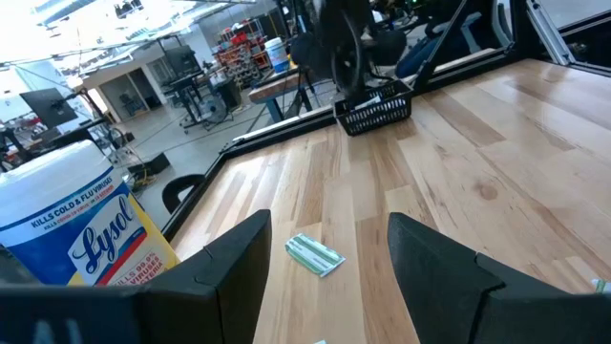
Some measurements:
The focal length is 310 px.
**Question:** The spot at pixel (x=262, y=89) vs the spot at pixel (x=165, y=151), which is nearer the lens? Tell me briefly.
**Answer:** The spot at pixel (x=262, y=89).

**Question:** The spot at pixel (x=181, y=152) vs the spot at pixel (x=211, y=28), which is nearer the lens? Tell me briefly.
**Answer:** The spot at pixel (x=181, y=152).

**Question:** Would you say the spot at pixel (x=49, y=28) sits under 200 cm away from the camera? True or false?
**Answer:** False.

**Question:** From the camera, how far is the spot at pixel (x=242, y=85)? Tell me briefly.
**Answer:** I'd estimate 457 cm.

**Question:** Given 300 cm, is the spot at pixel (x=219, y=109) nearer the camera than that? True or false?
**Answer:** False.

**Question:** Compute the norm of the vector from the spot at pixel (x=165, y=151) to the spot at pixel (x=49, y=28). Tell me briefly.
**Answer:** Close to 220 cm.

